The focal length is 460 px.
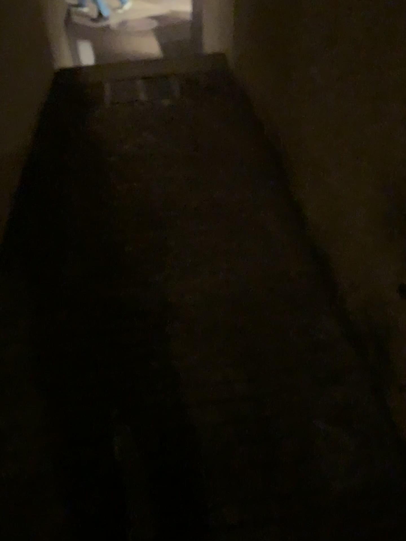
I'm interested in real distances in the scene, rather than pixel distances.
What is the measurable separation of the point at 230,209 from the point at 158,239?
1.22 ft

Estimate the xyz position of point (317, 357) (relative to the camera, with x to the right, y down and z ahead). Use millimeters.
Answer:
(373, 300, 1479)

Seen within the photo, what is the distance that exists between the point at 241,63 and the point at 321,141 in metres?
1.44

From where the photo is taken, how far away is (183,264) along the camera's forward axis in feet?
6.02

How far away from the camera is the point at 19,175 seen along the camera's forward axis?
2287 mm

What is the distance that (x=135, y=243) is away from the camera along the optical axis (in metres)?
1.94

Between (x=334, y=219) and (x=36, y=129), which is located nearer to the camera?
(x=334, y=219)

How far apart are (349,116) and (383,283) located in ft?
1.62

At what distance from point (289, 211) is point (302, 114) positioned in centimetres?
44

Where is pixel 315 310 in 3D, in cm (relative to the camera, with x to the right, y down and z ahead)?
(40, 16, 162)

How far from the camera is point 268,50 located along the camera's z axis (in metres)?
2.14

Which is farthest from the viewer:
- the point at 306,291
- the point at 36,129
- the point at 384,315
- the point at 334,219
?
the point at 36,129

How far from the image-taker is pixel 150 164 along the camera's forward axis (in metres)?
2.39

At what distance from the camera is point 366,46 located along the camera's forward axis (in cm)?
117

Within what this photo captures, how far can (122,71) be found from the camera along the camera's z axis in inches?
134

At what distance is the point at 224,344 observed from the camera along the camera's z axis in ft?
5.02

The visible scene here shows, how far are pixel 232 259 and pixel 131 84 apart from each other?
77.2 inches

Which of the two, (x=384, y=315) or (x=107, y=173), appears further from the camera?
(x=107, y=173)

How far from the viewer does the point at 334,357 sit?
1474 mm

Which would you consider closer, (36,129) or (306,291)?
(306,291)

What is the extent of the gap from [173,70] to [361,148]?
2.48m

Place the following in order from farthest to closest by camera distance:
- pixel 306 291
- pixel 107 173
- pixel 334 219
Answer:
1. pixel 107 173
2. pixel 306 291
3. pixel 334 219

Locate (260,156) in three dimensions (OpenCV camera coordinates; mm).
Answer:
(306, -571, 2402)
